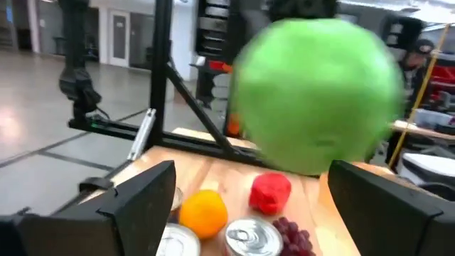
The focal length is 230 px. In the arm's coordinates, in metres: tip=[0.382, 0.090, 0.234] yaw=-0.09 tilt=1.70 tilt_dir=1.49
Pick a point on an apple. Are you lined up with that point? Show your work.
Apple: at (317, 92)
Where the gripper would land, going straight down: below the image
Gap right in the image: about 0.025 m
Gap up in the image: about 0.002 m
Image right, in the arm's axes = (cos(yaw), sin(yaw)) = (cos(-0.09), sin(-0.09)) = (0.996, -0.090)
Image up, in the arm's axes = (-sin(yaw), cos(yaw)) = (0.090, 0.996)
Move = gap right * image right + gap up * image up = 0.025 * (0.996, -0.090) + 0.002 * (0.090, 0.996) = (0.025, 0.000) m
New position = tip + move = (0.382, 0.090) + (0.025, 0.000) = (0.407, 0.090) m
Length of the move = sqrt(0.025^2 + 0.000^2) = 0.025 m
Lined up (within 0.02 m)? 0.025 >= 0.02, so no
